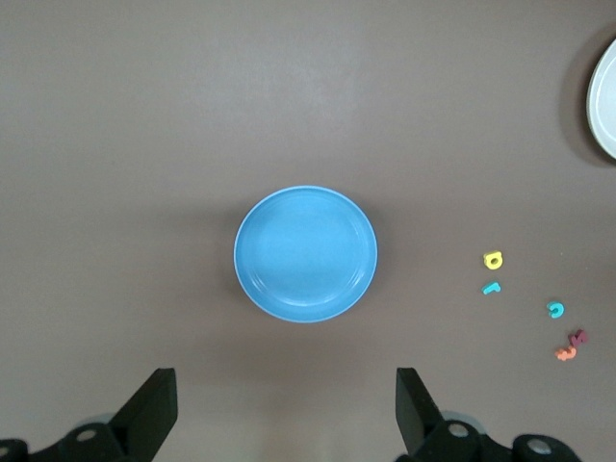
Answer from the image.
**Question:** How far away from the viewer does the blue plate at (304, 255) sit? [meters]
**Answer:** 0.536 m

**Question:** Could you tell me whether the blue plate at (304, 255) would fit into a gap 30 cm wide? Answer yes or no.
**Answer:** yes

